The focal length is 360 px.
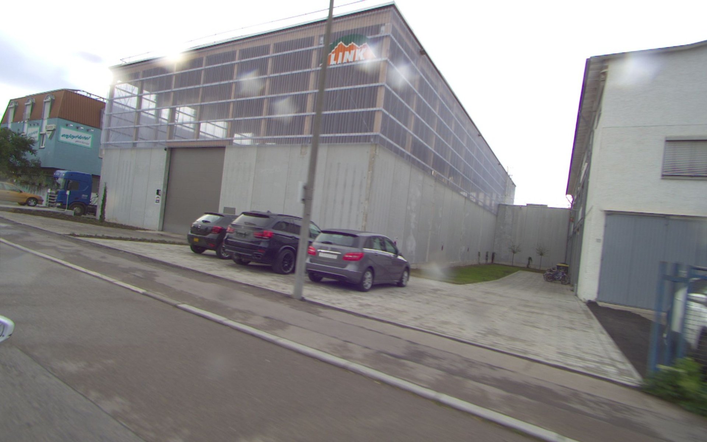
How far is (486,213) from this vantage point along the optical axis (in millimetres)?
44083

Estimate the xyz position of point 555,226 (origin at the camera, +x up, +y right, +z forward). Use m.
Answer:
(0.56, 26.19, 47.53)

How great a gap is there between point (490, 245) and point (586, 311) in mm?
38289

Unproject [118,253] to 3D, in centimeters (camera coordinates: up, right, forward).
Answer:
(-60, -644, 987)

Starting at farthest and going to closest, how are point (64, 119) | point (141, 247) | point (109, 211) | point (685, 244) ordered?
point (64, 119) > point (109, 211) > point (685, 244) > point (141, 247)

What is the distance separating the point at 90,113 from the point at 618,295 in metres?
47.9

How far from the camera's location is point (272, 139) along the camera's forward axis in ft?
69.9

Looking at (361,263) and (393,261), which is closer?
(361,263)

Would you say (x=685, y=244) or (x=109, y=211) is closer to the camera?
(x=685, y=244)

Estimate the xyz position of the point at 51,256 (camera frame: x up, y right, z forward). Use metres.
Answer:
(-0.59, -7.12, 8.51)

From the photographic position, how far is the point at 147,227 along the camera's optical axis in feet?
89.8

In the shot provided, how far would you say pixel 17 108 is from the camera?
138 ft

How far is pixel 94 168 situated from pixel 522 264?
173ft

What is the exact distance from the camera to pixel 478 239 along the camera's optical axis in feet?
136

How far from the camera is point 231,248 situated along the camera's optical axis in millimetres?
10393

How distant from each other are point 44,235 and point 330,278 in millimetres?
9857

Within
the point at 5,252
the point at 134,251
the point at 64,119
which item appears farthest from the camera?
the point at 64,119

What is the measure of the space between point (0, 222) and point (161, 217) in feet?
42.1

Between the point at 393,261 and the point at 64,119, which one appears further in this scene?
the point at 64,119

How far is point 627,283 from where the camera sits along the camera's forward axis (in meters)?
13.8

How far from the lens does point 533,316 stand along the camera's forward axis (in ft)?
30.2

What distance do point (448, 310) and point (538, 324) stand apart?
2.00 m

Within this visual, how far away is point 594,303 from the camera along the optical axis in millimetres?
14114
